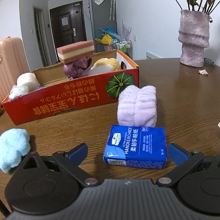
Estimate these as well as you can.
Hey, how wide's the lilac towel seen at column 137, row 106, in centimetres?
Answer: 5.4
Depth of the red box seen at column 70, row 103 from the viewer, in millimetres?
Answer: 238
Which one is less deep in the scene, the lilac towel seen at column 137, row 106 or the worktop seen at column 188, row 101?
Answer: lilac towel
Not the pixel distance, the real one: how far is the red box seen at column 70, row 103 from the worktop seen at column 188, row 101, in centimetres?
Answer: 25.3
